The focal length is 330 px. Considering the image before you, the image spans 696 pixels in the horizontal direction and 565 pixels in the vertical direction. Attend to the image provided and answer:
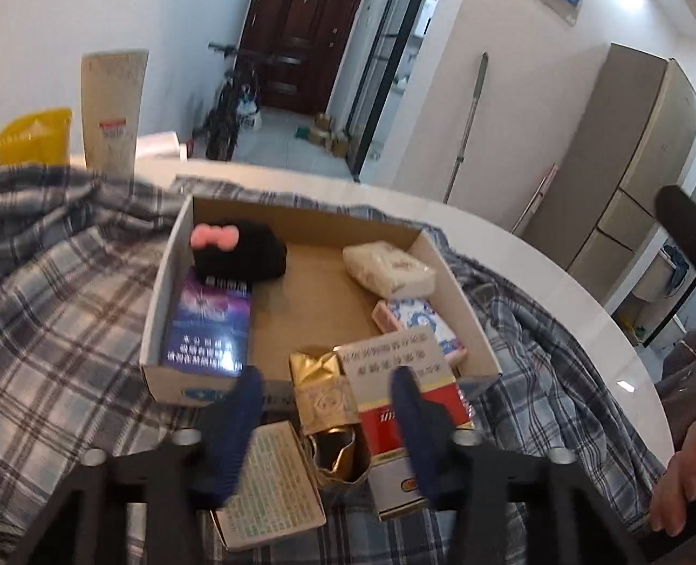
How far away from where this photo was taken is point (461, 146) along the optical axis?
143.6 centimetres

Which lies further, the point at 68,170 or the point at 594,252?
the point at 594,252

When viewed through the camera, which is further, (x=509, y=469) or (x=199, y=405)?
(x=199, y=405)

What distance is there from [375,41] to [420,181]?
187.1 centimetres

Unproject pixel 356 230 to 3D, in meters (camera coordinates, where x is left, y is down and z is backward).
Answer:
(-0.009, -0.052, -0.328)

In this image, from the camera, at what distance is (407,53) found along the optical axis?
200.7 centimetres

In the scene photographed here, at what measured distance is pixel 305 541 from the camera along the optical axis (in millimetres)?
134

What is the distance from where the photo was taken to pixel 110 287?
0.696 feet

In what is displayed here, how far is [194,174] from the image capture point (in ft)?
1.273

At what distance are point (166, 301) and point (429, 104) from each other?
4.842ft

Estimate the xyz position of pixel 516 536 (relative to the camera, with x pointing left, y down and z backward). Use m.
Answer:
(-0.115, 0.166, -0.150)

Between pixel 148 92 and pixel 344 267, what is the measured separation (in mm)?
1532

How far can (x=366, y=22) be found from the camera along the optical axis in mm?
2633

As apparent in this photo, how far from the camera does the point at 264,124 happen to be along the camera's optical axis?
121.67 inches

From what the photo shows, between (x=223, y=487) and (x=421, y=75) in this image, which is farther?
(x=421, y=75)

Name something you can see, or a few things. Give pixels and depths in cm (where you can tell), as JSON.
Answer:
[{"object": "blue-patterned pack", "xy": [418, 318]}, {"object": "gold pack", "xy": [327, 410], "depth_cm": 11.2}, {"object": "red-and-white carton", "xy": [379, 433], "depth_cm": 13.5}, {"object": "tissue pack", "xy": [389, 267], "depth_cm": 27.6}, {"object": "box", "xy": [165, 388], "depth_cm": 15.1}, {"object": "purple pack", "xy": [208, 329], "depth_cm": 19.1}]

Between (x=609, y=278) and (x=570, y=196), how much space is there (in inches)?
22.40

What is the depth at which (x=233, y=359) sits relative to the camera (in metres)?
0.182
